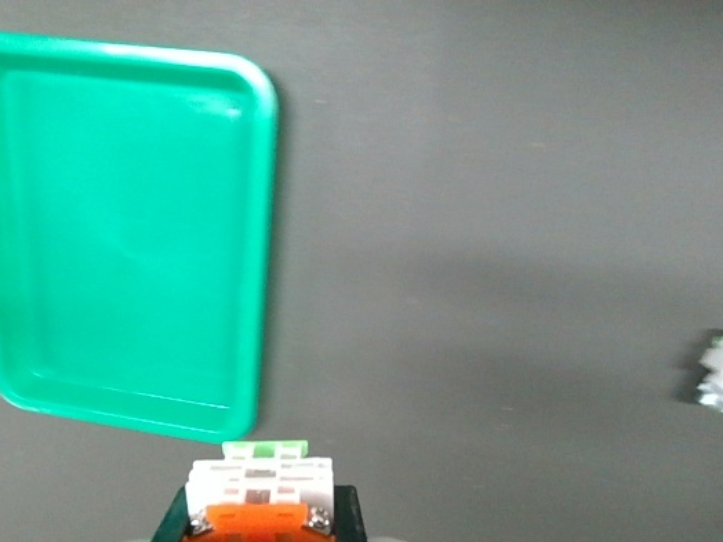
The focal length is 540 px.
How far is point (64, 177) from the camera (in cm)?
46.5
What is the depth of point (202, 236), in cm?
46.3
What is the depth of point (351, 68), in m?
0.401
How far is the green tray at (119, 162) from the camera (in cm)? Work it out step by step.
Real size ≈ 33.2 cm
Edges: (90, 421), (116, 44)
Size in pixels = √((116 − 90)² + (421 − 44)²) = 378 px
Distance = focal length × real size / size in pixels = 540 × 33.2 / 378 = 47.4 cm
